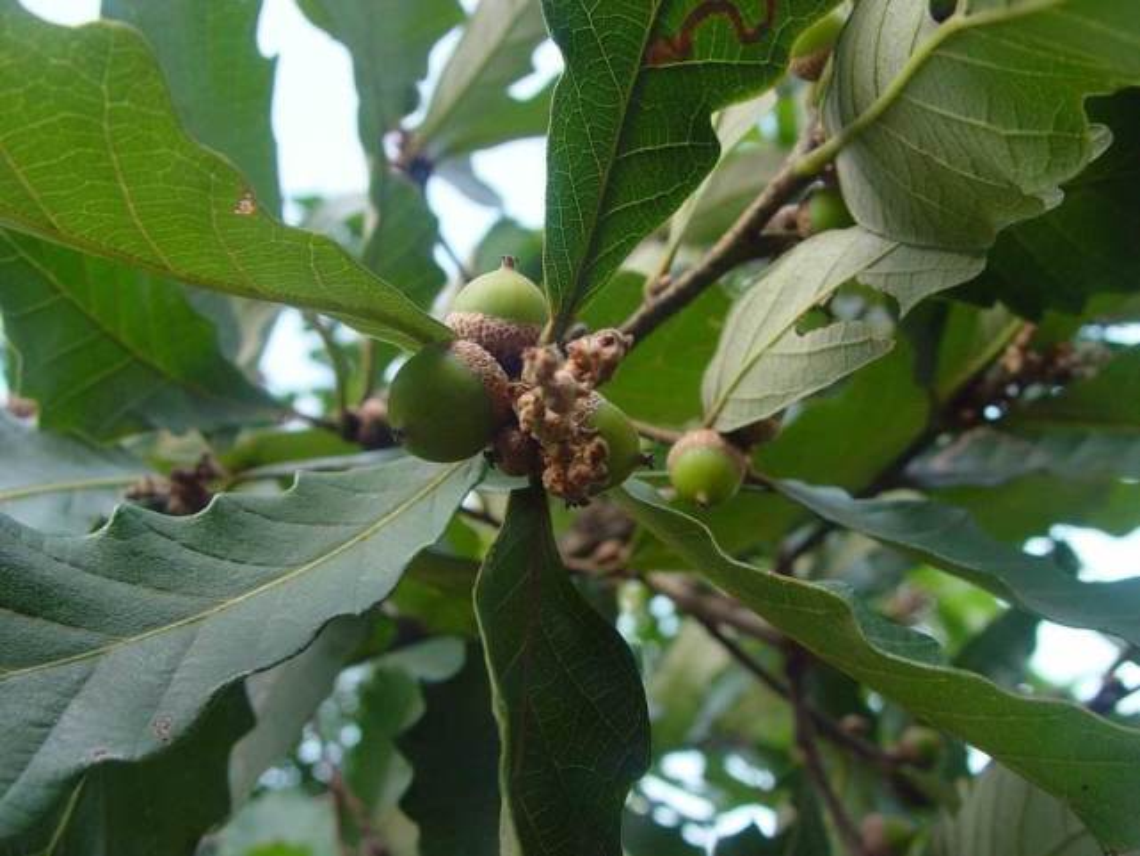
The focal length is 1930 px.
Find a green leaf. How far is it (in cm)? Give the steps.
Pixel: (822, 353)
Endpoints: (705, 403), (947, 253)
Apparent size = sqrt((947 - 705)^2 + (403 - 253)^2) = 285 px
Real size: about 4.1 cm
Depth = focal length * real size / apparent size = 1930 * 4.1 / 285 = 27.8 cm
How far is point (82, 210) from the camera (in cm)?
24.8
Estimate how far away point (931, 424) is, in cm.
36.9
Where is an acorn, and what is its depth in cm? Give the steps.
Pixel: (449, 401)
Endpoints: (401, 440), (497, 362)
Apparent size = sqrt((497 - 401)^2 + (440 - 362)^2) = 124 px
Real size: about 1.6 cm
Depth = focal length * real size / apparent size = 1930 * 1.6 / 124 = 24.9 cm
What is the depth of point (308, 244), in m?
0.25
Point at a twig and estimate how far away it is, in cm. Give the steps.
Pixel: (726, 246)
Endpoints: (634, 342), (815, 132)
Apparent size = sqrt((815 - 634)^2 + (342 - 132)^2) = 277 px
Real size: about 4.3 cm
Depth = focal length * real size / apparent size = 1930 * 4.3 / 277 = 30.0 cm
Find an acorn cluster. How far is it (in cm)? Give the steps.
Pixel: (516, 394)
Endpoints: (424, 347), (639, 458)
Apparent size = sqrt((639 - 424)^2 + (458 - 347)^2) = 242 px
Real size: about 3.2 cm
Depth = focal length * real size / apparent size = 1930 * 3.2 / 242 = 25.5 cm
